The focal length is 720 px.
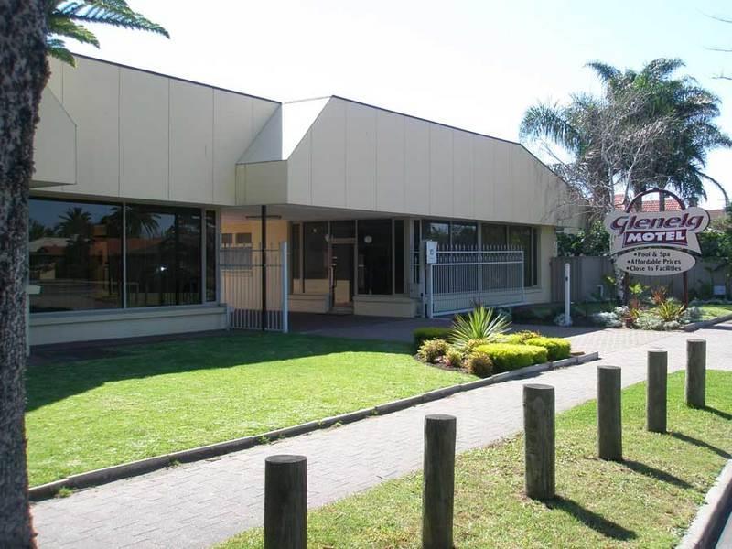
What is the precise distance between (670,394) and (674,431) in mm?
2318

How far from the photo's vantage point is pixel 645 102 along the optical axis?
91.8ft

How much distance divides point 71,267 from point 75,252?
1.08ft

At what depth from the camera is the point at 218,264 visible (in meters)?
17.9

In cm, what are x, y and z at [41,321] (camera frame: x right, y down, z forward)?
(-626, 91, 1389)

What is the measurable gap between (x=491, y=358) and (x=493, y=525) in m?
7.14

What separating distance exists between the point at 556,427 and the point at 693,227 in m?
13.0

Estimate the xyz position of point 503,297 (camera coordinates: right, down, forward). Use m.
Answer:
(4.92, 0.83, 25.69)

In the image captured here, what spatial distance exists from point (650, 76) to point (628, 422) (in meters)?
26.2

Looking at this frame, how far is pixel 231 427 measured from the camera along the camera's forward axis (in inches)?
303

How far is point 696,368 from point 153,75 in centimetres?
1192

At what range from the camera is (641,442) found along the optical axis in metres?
7.28

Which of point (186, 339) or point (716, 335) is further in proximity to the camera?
point (716, 335)

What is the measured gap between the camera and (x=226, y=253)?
18.1 metres

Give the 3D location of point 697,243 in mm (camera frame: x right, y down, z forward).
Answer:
(8582, -793, 18609)

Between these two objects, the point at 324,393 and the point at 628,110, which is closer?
the point at 324,393

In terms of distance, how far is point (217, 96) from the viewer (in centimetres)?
1659

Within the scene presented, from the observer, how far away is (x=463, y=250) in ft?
77.8

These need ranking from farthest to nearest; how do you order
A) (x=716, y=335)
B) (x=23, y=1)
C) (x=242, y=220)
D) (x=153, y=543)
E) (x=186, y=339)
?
(x=242, y=220) → (x=716, y=335) → (x=186, y=339) → (x=153, y=543) → (x=23, y=1)

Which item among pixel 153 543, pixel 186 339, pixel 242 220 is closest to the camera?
pixel 153 543

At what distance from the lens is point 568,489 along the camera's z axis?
19.0ft

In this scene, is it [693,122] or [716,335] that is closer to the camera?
[716,335]

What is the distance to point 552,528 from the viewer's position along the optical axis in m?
4.96
